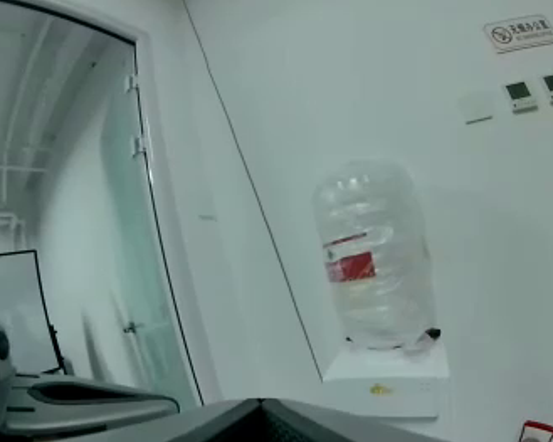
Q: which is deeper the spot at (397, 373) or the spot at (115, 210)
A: the spot at (115, 210)
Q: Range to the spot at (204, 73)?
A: approximately 1.160 m
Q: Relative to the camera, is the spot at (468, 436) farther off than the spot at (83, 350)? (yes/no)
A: no
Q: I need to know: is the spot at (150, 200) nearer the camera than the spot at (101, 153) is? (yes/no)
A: yes
